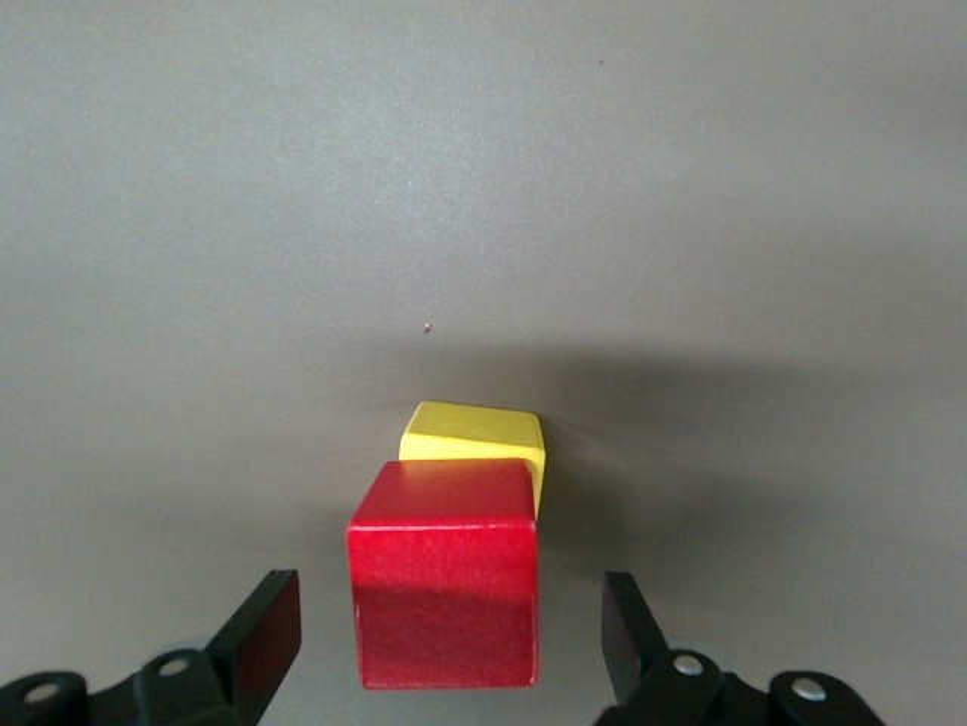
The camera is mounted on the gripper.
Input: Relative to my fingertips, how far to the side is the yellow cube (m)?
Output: right by 0.006
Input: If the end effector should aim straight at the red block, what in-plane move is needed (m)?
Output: left by 0.001 and up by 0.010
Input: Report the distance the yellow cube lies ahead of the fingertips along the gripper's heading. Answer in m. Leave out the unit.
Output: 0.043
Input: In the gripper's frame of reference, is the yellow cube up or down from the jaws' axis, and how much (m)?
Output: up by 0.034
